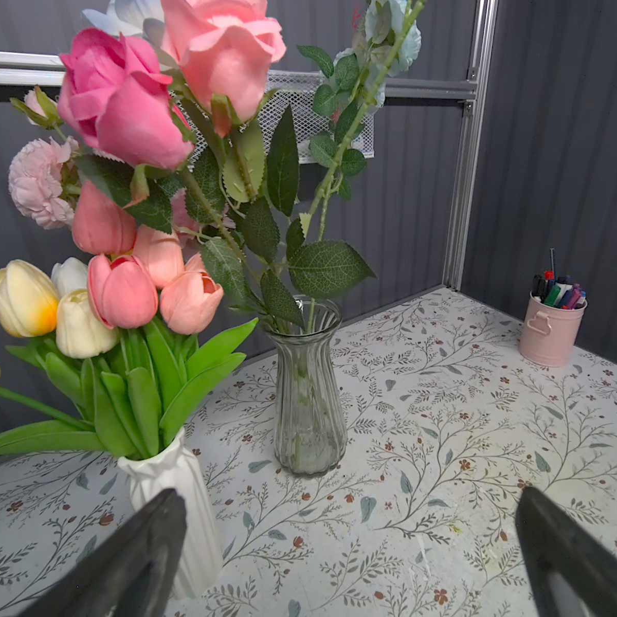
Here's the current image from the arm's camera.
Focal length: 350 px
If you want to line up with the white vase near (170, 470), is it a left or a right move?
Should be left.
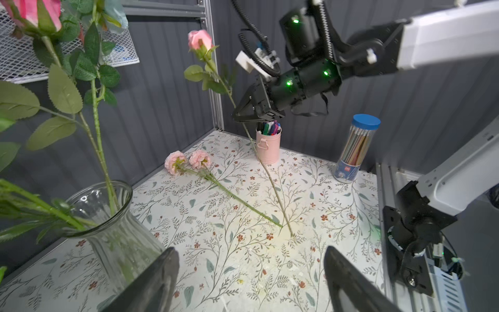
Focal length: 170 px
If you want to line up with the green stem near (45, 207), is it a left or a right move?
Should be left.
